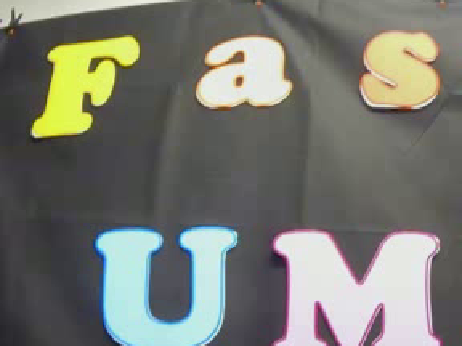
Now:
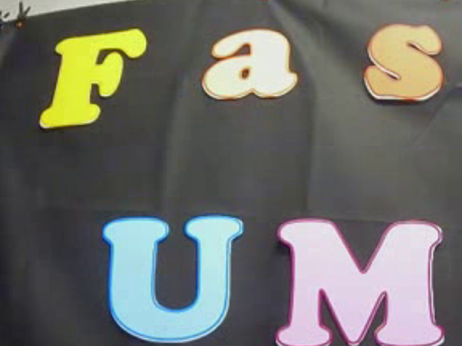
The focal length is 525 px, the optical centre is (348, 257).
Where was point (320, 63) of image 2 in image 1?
[315, 70]
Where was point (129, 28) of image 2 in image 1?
[121, 35]
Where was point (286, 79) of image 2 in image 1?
[280, 87]
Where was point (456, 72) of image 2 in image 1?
[452, 80]
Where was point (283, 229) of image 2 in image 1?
[278, 240]
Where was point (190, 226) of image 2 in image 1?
[184, 237]
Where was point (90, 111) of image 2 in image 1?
[82, 120]
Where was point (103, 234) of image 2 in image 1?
[96, 246]
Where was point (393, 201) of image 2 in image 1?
[390, 210]
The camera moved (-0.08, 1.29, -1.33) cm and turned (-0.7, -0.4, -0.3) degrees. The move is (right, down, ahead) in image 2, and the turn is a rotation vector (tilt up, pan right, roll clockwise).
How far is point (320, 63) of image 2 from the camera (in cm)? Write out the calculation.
Match in image 1: (315, 70)
Lens distortion: too large to triangulate
Depth ~ 122.2 cm
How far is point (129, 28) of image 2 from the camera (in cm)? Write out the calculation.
Match in image 1: (121, 35)
Lens distortion: too large to triangulate
Depth ~ 124.1 cm
